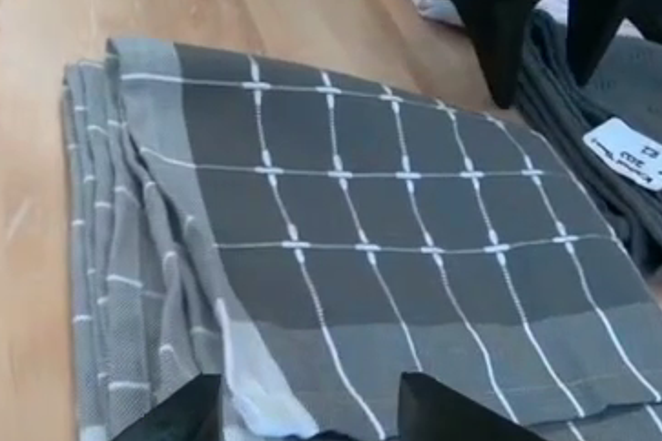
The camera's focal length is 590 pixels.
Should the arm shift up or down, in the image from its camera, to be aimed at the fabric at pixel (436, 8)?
up
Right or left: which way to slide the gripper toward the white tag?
right
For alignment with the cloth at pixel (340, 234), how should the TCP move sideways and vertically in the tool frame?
1.7 cm to the right / 0.6 cm up
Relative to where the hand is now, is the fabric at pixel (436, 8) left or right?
right
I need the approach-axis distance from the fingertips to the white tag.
23.3 cm
